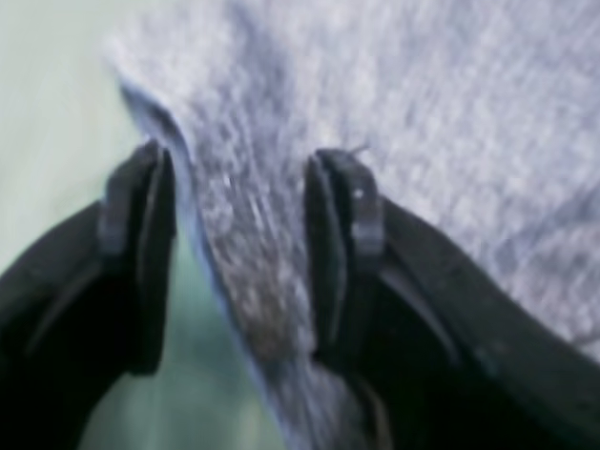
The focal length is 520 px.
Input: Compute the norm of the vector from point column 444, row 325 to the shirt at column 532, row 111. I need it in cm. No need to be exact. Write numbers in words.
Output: Seven centimetres.
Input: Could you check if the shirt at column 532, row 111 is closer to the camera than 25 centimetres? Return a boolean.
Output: True
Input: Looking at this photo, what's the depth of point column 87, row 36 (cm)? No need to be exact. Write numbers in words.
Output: Fifteen centimetres.
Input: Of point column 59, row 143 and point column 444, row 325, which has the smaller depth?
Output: Point column 444, row 325.
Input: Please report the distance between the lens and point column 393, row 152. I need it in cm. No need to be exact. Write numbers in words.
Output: Twelve centimetres.
